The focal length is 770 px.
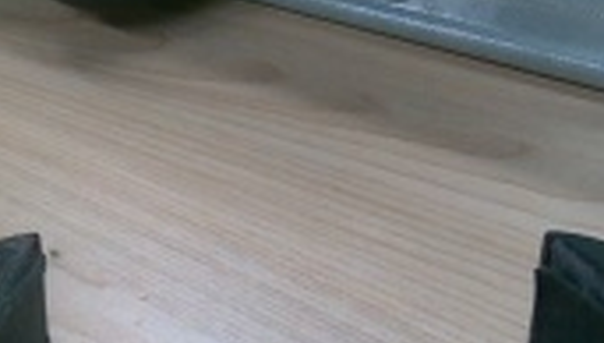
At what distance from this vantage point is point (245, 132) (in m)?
0.249

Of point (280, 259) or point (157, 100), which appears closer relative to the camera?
point (280, 259)

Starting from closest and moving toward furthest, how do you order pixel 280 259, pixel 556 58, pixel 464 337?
pixel 464 337
pixel 280 259
pixel 556 58

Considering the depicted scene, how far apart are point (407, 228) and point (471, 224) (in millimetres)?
17

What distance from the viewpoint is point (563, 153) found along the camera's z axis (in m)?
0.227

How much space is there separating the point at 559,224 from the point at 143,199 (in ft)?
0.396

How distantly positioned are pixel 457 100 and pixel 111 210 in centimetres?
11.3

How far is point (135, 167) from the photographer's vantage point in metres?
0.246

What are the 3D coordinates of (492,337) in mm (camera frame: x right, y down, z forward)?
(47, 41, 192)

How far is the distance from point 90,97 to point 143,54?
0.026m

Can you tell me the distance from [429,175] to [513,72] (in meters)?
0.048

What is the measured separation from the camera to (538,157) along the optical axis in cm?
22.7

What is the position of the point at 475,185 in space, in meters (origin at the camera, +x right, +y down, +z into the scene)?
(0.048, 0.005, 0.224)

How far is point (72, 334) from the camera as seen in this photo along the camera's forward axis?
0.682 feet

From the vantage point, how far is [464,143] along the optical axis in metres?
0.235

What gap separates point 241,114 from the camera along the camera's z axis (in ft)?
0.836

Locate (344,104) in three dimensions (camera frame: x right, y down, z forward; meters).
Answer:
(0.013, -0.021, 0.252)

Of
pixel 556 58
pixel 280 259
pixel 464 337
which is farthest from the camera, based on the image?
pixel 556 58

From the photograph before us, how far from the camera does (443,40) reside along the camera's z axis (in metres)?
0.261

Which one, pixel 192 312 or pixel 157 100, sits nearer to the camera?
pixel 192 312

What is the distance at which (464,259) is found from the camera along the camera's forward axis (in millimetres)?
208

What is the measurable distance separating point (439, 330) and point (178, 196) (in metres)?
0.090
